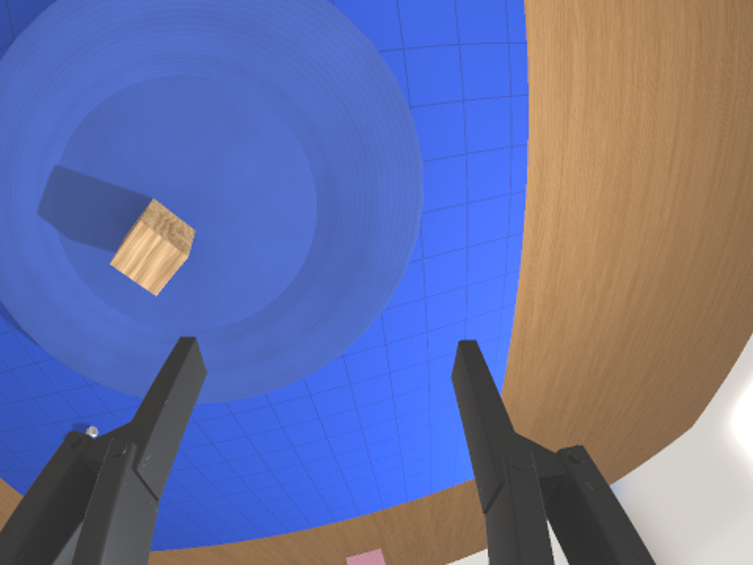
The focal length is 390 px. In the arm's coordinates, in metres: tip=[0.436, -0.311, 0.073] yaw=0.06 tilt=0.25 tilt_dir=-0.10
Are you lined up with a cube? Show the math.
Cube: pixel (154, 248)
Where the gripper would land: (291, 221)
Error right in the image ≈ -0.067 m
Error up in the image ≈ 0.009 m (measured parallel to the ground, though from here the point appears below the landing spot)
Image right, in the arm's axes = (cos(yaw), sin(yaw)) = (cos(0.06), sin(0.06)) = (0.998, 0.060)
Image up, in the arm's axes = (-sin(yaw), cos(yaw)) = (-0.060, 0.998)
Move = error right × image right + error up × image up = -0.067 × (0.998, 0.060) + 0.009 × (-0.060, 0.998) = (-0.067, 0.005) m
Goal = tip + move = (0.436, -0.311) + (-0.067, 0.005) = (0.369, -0.306) m
Length of the move = √((-0.067)² + 0.005²) = 0.067 m
Lined up (within 0.02 m)? 0.067 ≥ 0.02, so no
